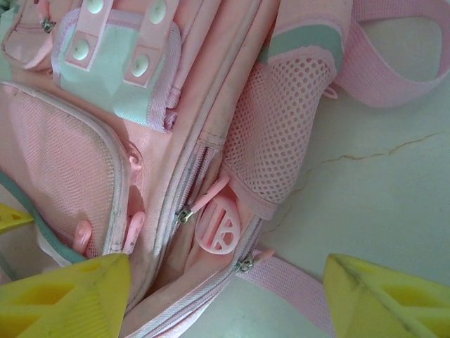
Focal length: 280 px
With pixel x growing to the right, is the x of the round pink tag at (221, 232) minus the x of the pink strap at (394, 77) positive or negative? Negative.
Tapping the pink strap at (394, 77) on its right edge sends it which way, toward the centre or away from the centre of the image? Toward the centre.
